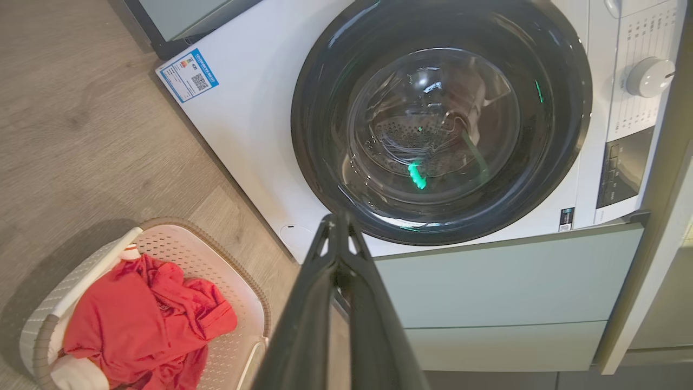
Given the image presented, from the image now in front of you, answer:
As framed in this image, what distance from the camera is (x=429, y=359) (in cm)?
114.1

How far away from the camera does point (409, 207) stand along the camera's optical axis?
563mm

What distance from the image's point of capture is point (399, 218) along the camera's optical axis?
1.880 ft

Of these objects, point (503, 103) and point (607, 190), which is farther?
point (607, 190)

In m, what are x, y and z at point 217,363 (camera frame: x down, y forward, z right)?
(0.297, 0.438, -0.217)

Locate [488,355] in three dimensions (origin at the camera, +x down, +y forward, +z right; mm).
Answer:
(657, 1018, 559)

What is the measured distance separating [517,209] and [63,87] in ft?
2.631

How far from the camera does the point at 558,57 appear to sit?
346 millimetres

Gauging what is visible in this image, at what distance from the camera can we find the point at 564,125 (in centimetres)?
40.3

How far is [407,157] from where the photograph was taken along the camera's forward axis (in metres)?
0.534

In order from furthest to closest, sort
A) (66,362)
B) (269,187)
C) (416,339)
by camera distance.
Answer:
(416,339)
(269,187)
(66,362)

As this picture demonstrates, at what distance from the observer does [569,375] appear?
1.037 metres

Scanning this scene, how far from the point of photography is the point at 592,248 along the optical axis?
0.587 metres

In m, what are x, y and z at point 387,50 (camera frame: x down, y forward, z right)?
(-0.208, 0.398, 0.064)

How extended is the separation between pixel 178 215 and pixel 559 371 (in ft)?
4.777

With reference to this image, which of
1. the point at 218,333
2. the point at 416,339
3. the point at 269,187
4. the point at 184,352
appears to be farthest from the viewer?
the point at 416,339

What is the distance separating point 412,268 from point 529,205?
0.360 metres

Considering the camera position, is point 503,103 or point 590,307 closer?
point 503,103

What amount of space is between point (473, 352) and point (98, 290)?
119.4cm

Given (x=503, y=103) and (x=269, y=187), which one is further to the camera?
(x=269, y=187)

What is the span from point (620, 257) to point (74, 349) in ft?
3.318

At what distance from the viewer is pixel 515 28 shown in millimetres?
340

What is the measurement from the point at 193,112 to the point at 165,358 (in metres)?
0.447
